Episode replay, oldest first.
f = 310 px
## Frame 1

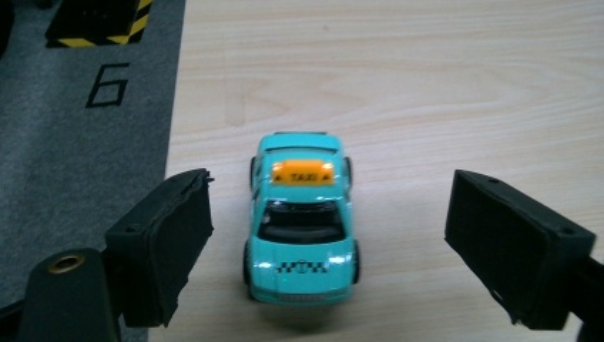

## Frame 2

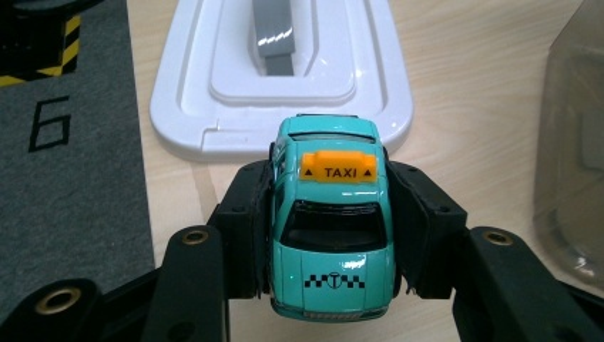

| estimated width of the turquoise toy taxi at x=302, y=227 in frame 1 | 0.033 metres |
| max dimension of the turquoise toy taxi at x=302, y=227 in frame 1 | 0.060 metres |
